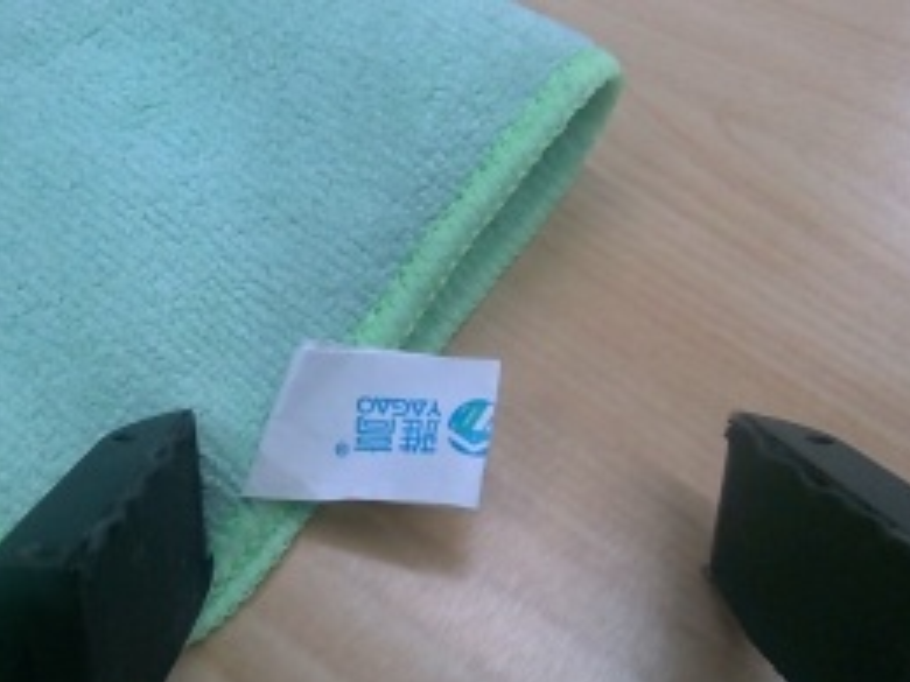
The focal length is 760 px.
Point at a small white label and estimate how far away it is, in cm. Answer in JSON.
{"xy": [376, 435], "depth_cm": 10.4}
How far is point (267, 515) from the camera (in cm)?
10.7
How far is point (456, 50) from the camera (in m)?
0.106
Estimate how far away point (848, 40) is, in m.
0.157
